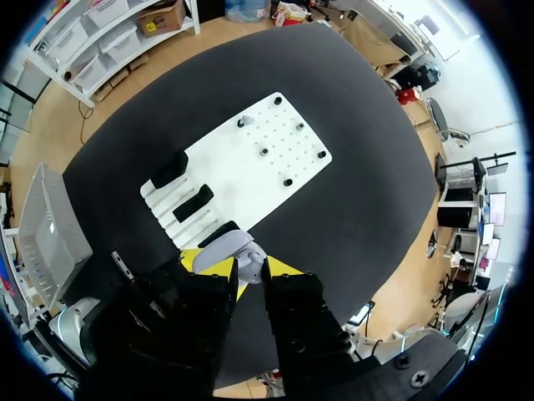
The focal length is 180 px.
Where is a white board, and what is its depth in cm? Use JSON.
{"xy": [245, 177], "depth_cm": 26.8}
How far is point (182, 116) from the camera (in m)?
0.27
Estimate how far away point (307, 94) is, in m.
0.30
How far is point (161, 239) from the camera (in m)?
0.25
